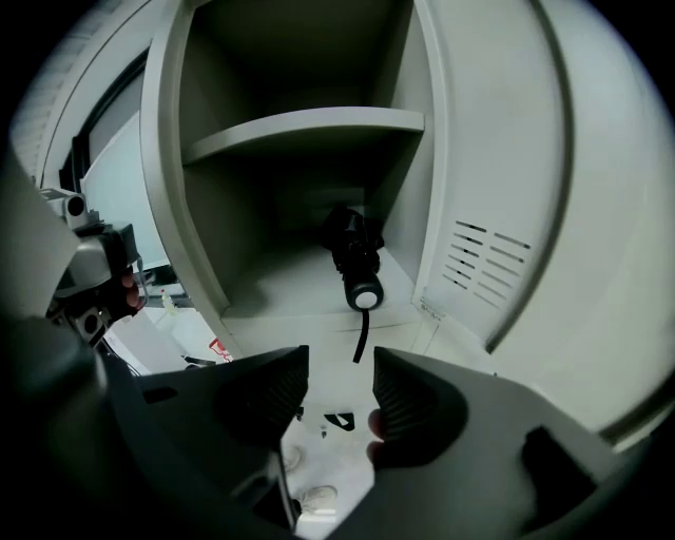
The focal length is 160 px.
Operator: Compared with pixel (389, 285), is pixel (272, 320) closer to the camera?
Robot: yes
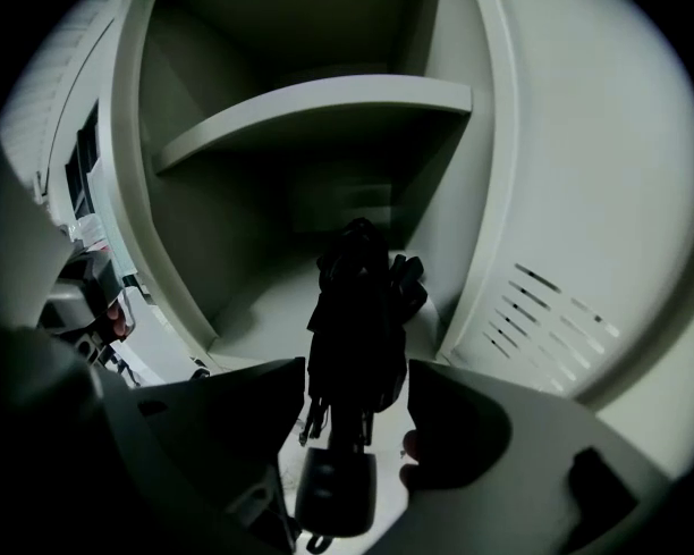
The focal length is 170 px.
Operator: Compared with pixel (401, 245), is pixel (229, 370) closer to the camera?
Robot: yes
